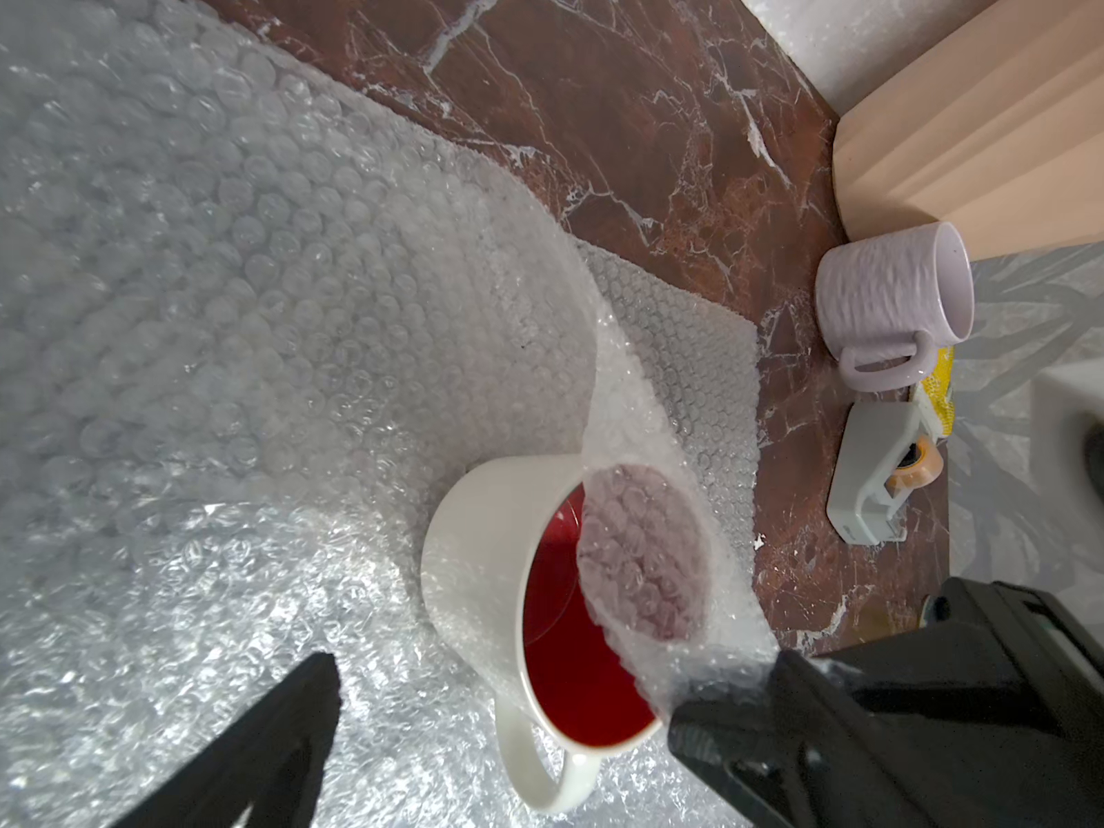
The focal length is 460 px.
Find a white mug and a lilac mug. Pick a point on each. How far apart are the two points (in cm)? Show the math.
White mug: at (497, 510), depth: about 15.1 cm
Lilac mug: at (897, 280), depth: about 35.1 cm
Difference across the image: about 30.6 cm
Depth difference = 35.1 - 15.1 = 20.0 cm
Distance = sqrt(difference across the image^2 + depth difference^2) = sqrt(30.6^2 + 20.0^2) = 36.6 cm
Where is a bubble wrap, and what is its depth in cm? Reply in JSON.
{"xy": [239, 308], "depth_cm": 16.2}
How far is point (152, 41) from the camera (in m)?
0.153
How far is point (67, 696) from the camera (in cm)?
13.2
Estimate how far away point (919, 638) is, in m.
0.120
